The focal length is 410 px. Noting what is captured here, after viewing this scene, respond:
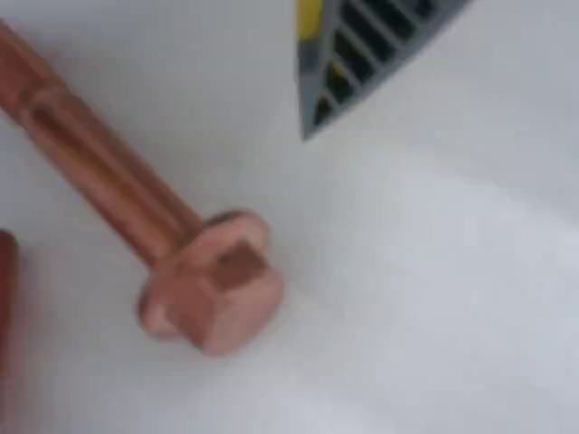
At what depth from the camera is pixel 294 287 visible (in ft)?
0.453

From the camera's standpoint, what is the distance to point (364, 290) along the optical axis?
0.141 m

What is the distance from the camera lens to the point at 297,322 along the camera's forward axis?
14.1 cm

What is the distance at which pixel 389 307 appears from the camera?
0.470ft

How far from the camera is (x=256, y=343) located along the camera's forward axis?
0.140 m

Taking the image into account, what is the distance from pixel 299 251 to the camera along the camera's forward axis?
0.136 meters

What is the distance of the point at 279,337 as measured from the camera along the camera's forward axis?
141 millimetres

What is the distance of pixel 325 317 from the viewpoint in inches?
5.56
